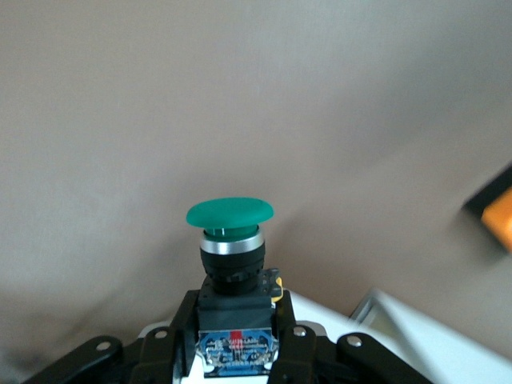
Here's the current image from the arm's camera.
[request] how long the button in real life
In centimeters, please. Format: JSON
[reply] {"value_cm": 3.7}
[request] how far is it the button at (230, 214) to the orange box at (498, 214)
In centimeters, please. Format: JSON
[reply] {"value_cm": 29.9}
